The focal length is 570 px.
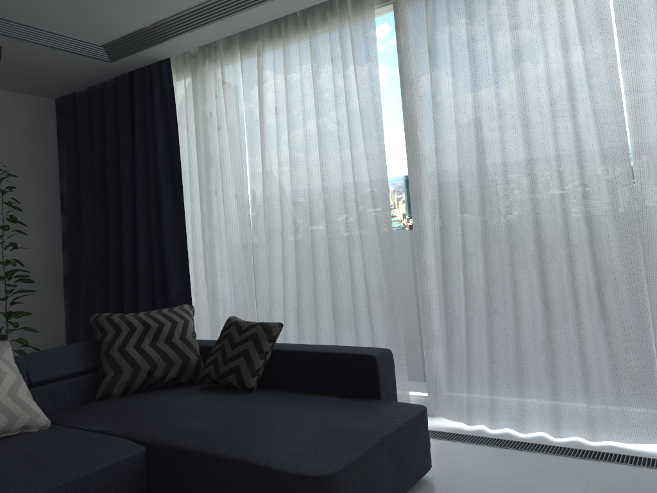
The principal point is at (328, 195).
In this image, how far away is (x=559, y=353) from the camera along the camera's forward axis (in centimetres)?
278

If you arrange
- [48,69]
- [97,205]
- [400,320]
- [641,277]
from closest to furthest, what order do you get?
[641,277], [400,320], [48,69], [97,205]

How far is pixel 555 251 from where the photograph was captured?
2.84m

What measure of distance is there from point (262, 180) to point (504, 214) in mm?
1737

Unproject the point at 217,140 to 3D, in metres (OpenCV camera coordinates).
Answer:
(-0.82, -0.41, 4.21)

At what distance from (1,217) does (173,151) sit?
1658mm

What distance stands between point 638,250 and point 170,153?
3253 millimetres

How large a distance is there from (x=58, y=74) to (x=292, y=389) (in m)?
3.23

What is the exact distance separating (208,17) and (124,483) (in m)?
2.70

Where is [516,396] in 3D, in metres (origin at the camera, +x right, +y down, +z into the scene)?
(0.96, 1.02, 2.90)

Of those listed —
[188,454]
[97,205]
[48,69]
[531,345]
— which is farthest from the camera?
[97,205]

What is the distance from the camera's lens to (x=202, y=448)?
2.16 meters

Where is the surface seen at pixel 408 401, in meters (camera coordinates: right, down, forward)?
(0.46, 1.19, 3.29)

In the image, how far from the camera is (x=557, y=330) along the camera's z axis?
2793 mm

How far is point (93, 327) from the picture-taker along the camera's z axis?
3.18m

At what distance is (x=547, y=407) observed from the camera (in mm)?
2824

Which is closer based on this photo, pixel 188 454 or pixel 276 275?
pixel 188 454

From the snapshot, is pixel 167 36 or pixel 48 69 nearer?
pixel 167 36

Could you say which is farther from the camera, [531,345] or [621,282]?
[531,345]

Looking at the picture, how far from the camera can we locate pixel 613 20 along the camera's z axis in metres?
2.90

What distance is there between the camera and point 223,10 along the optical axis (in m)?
3.57

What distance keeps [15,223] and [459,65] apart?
3491 mm

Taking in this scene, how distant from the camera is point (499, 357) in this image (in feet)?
9.68
